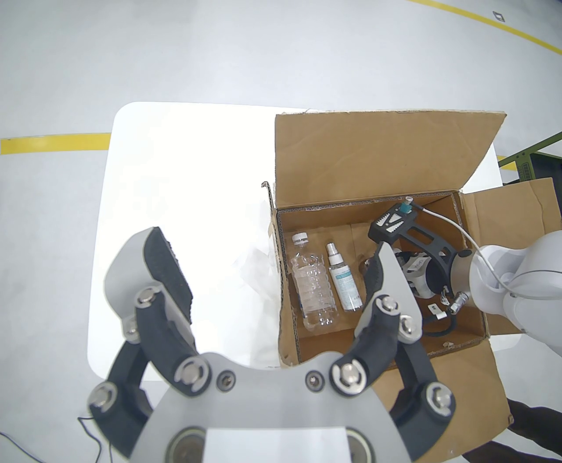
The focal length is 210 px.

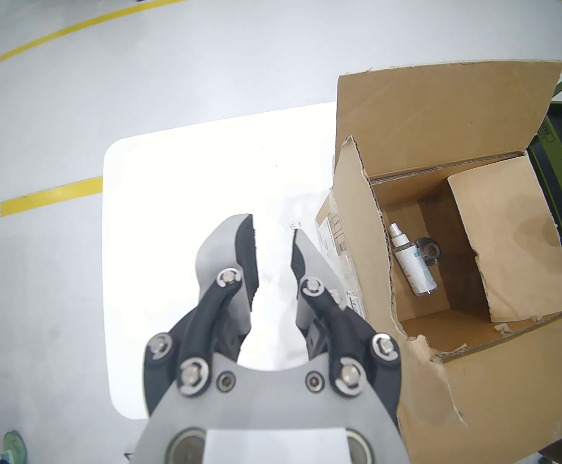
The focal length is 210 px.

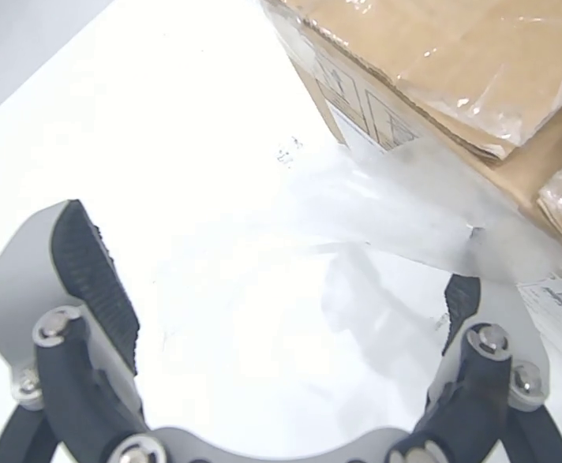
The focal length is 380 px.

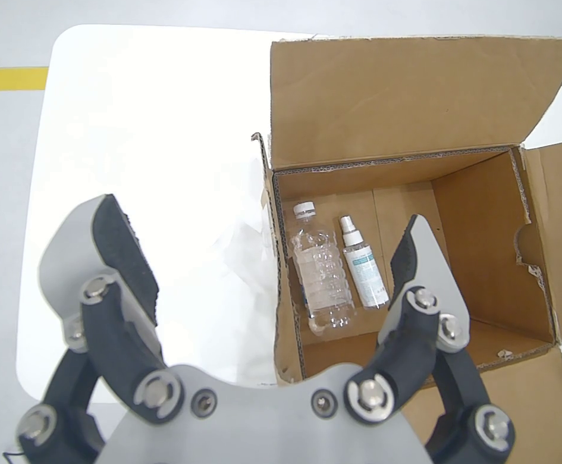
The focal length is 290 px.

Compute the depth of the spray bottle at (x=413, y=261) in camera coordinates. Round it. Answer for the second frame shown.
~37 cm
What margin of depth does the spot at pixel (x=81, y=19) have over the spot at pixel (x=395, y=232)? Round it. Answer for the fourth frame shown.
~54 cm
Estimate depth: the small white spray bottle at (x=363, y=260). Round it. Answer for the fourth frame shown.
~43 cm
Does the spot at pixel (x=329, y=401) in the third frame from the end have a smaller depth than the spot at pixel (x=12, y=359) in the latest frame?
Yep
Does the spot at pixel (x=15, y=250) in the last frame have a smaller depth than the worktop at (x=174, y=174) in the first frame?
Nope
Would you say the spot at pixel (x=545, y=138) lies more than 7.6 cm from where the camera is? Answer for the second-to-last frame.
Yep
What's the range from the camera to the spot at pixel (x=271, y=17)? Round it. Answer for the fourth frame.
~113 cm
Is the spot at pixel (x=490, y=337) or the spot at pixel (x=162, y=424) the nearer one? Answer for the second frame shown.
The spot at pixel (x=162, y=424)
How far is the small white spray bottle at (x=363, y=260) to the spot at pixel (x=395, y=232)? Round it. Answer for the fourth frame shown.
~9 cm
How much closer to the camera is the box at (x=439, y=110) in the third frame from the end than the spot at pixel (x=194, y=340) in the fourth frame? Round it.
20 cm
